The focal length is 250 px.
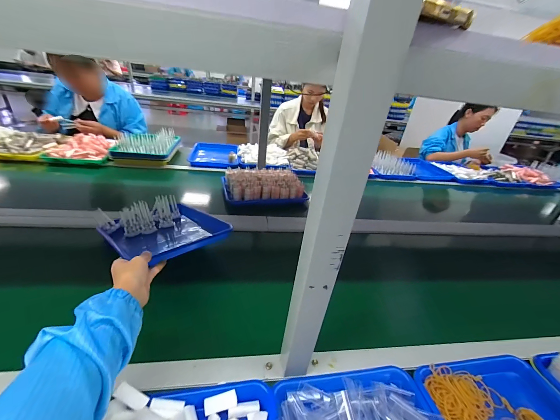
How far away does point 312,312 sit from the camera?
0.34 metres

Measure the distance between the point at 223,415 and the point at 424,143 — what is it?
1.92 meters

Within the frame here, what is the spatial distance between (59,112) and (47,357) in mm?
1486

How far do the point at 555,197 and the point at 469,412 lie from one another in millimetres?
1806

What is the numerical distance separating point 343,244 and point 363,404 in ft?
0.87

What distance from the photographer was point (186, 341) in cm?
50.5

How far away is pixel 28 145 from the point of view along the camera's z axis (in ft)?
3.37

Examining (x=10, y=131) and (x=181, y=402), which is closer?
(x=181, y=402)

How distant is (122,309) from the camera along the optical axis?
0.32 meters

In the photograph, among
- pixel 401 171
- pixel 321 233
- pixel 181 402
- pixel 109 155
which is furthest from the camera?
pixel 401 171

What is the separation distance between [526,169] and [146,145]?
2.13 meters

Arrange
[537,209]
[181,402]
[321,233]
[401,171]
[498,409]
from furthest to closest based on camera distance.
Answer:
1. [537,209]
2. [401,171]
3. [498,409]
4. [181,402]
5. [321,233]

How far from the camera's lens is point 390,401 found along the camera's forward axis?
0.38 metres

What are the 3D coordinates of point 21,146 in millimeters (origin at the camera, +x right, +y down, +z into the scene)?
(-1059, -260, 1011)

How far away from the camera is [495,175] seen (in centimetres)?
138.1

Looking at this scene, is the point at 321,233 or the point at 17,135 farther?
the point at 17,135

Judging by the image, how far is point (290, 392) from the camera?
37.8 cm

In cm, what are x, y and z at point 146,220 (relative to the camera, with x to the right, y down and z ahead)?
(-36.7, 2.9, 67.8)

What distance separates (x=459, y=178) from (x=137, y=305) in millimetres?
1599

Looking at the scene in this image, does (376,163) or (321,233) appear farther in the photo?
(376,163)

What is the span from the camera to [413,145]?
237.8 centimetres

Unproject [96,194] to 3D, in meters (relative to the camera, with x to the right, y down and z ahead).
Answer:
(-1.049, -0.089, 1.411)

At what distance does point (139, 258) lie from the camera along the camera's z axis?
439 millimetres
